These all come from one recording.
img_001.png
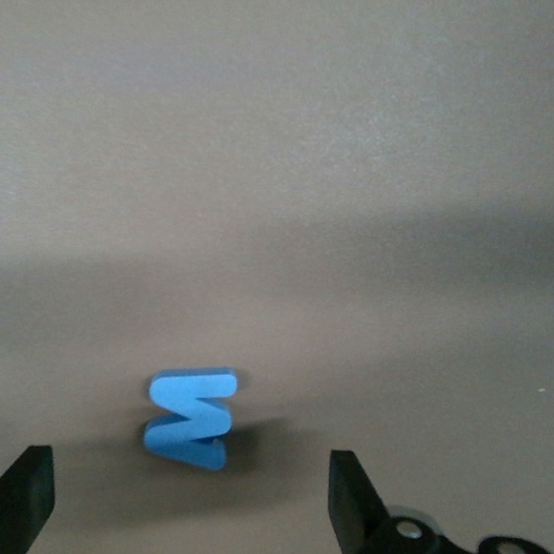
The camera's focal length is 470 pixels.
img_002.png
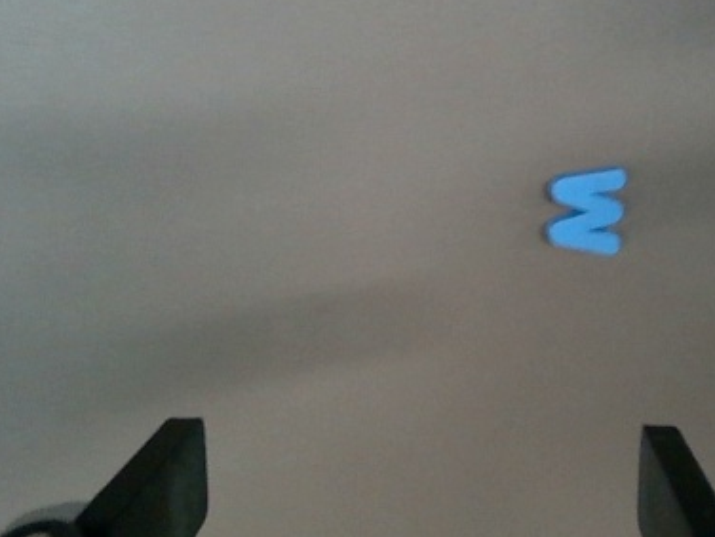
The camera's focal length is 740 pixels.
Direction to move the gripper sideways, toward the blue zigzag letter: right.
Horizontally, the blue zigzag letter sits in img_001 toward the left.
